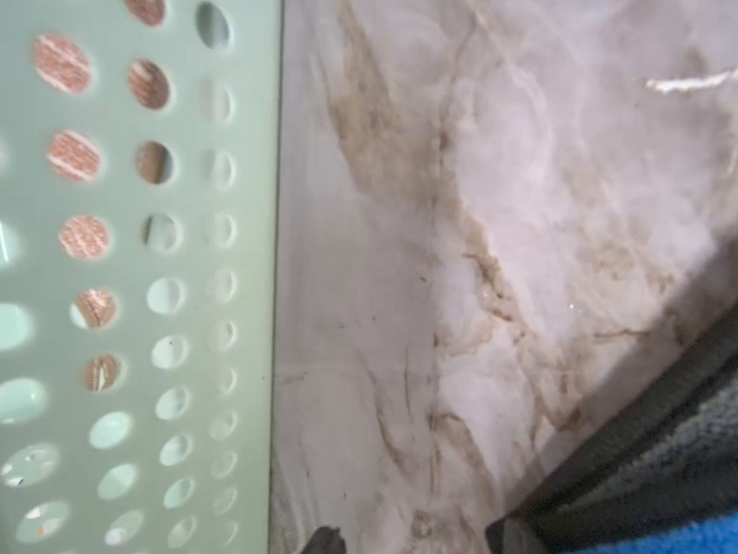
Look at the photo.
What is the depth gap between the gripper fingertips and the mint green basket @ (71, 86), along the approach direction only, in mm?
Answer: 17
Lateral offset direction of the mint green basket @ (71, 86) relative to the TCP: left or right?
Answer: left
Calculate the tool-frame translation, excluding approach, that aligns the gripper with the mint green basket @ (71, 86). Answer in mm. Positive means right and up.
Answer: [-63, 90]
